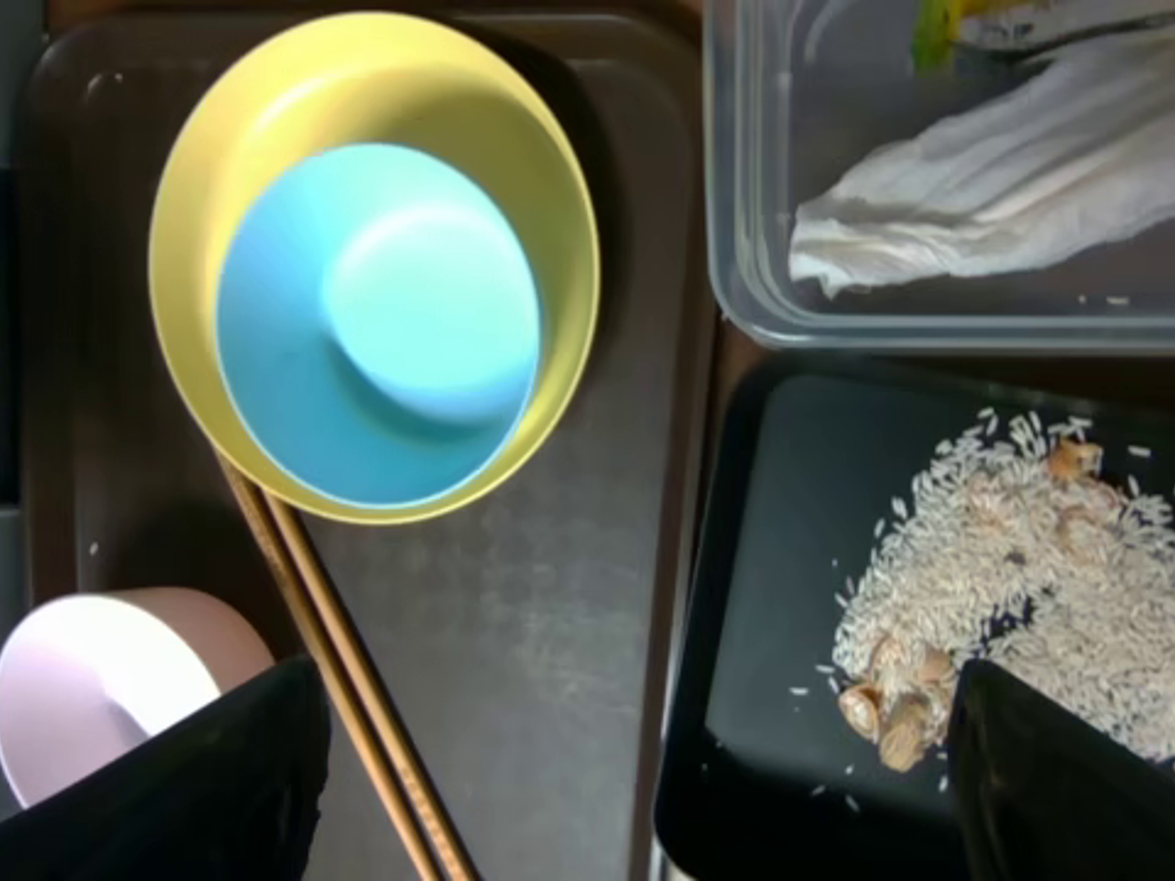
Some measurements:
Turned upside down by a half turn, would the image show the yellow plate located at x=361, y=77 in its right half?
yes
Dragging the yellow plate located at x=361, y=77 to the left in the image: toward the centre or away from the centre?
away from the centre
